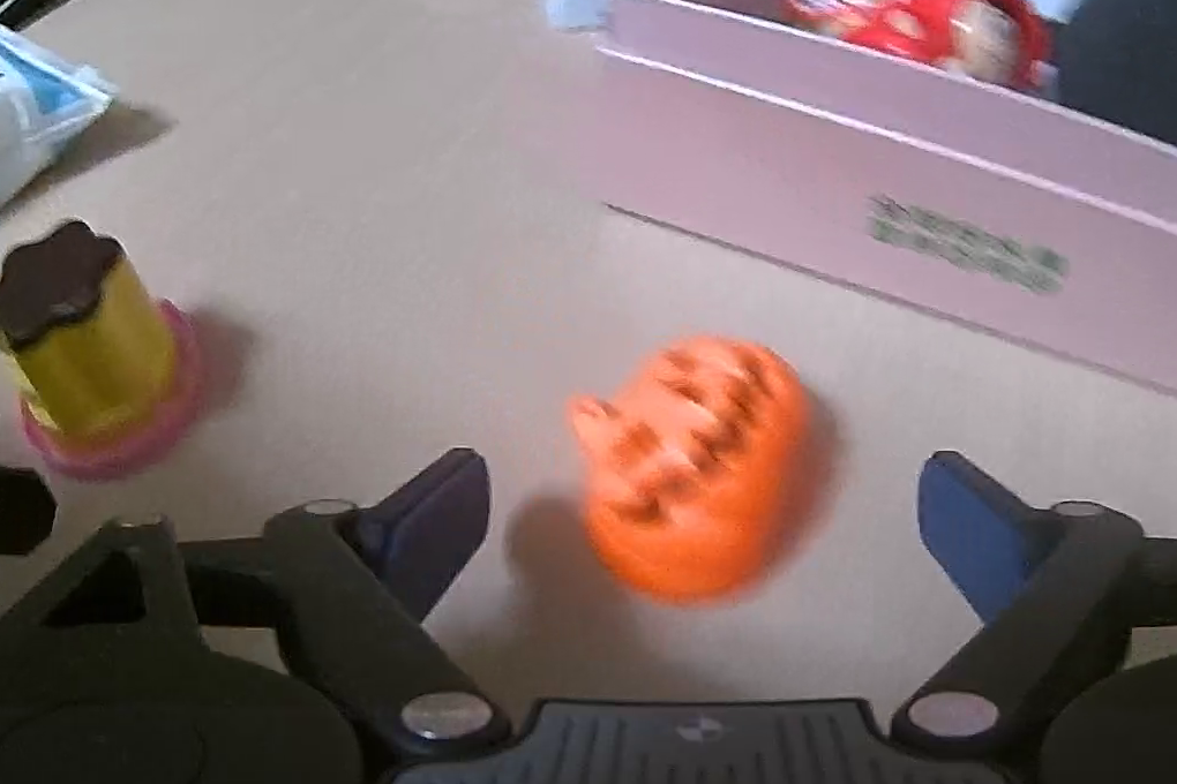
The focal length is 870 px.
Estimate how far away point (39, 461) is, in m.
0.160
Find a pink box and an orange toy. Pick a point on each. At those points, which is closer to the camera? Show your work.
Pink box: pixel (1019, 216), depth ≈ 18.6 cm
Orange toy: pixel (691, 450), depth ≈ 15.0 cm
Compare the depths: 15.0 < 18.6
Answer: orange toy
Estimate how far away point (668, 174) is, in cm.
22.1
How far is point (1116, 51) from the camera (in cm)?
24.0
